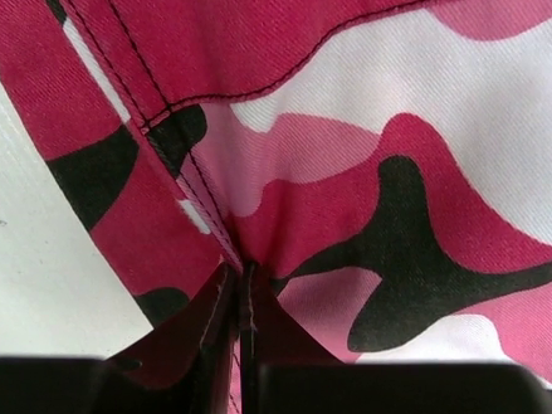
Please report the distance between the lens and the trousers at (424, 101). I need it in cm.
About 11.5 centimeters.
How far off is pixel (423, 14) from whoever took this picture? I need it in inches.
About 4.2 inches.
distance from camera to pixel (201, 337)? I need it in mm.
About 88 millimeters.
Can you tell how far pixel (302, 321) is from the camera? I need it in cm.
About 15.3 centimeters.
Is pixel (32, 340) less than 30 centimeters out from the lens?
Yes.
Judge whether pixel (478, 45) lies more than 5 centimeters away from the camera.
Yes.
